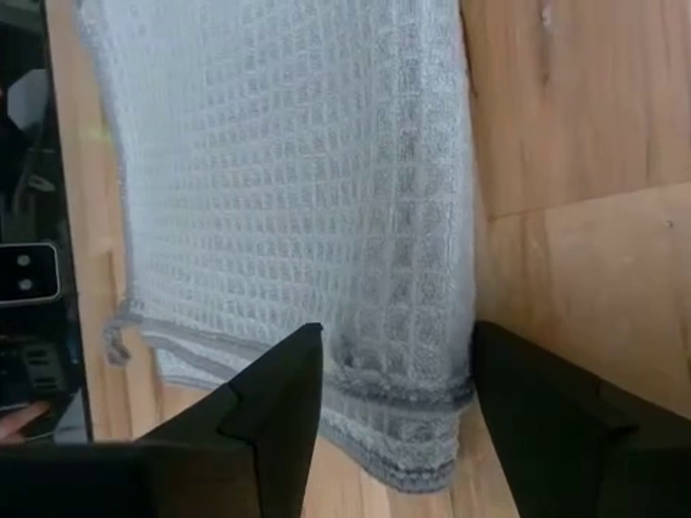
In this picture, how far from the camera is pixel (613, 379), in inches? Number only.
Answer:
4
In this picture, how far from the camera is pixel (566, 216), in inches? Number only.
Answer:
4
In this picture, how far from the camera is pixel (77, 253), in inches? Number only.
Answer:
14
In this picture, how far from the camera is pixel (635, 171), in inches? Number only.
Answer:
3
